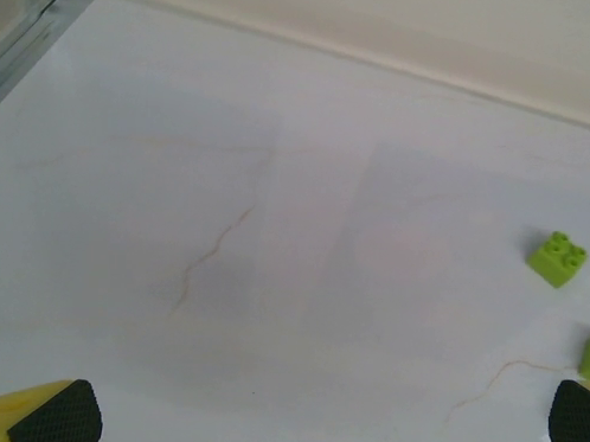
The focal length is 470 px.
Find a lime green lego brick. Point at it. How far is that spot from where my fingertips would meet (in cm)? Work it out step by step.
Where the fingertips would meet: at (324, 403), depth ≈ 9.4 cm
Lime green lego brick: at (557, 261), depth ≈ 35.1 cm
Ahead = object depth − fingertip depth = 35.1 − 9.4 = 25.7 cm
Right of the fingertips ≈ 18.1 cm
Down from the fingertips ≈ -1.1 cm
Distance = √(ahead² + right² + down²) = √(25.7² + 18.1² + (-1.1)²) = 31.5 cm
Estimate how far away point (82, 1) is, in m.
0.462
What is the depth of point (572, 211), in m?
0.415
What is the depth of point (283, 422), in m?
0.261
